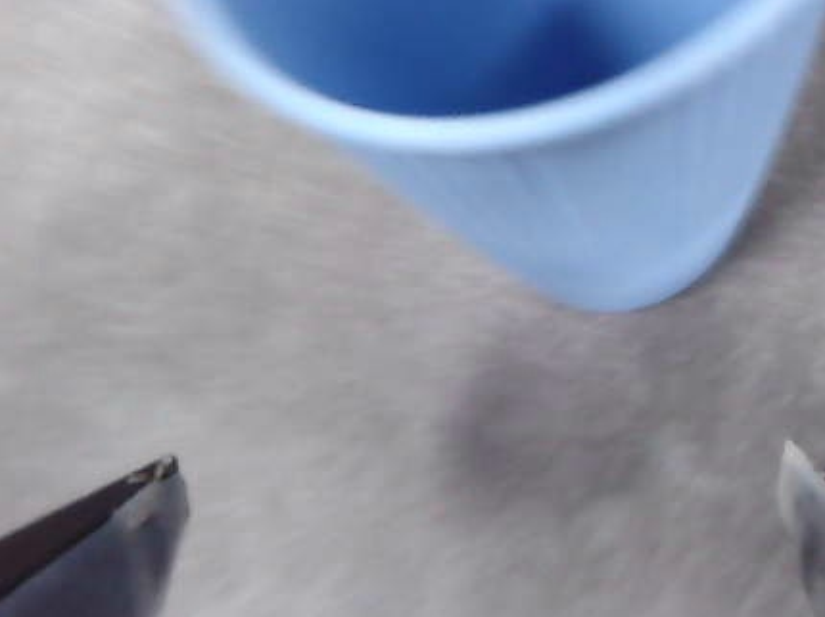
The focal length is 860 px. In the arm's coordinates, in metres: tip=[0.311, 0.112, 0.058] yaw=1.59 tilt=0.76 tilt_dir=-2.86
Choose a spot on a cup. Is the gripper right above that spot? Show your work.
Cup: at (559, 50)
Going straight down, the gripper lands at: (540, 519)
Offset right in the image ≈ 0.010 m
Offset up in the image ≈ 0.093 m
Image right, in the arm's axes = (cos(yaw), sin(yaw)) = (cos(1.59), sin(1.59)) = (-0.019, 1.000)
Image up, in the arm's axes = (-sin(yaw), cos(yaw)) = (-1.000, -0.019)
Move = offset right × image right + offset up × image up = 0.010 × (-0.019, 1.000) + 0.093 × (-1.000, -0.019) = (-0.093, 0.008) m
Goal = tip + move = (0.311, 0.112) + (-0.093, 0.008) = (0.218, 0.120) m
Length of the move = √((-0.093)² + 0.008²) = 0.093 m
Lined up (within 0.02 m)? 0.093 ≥ 0.02, so no
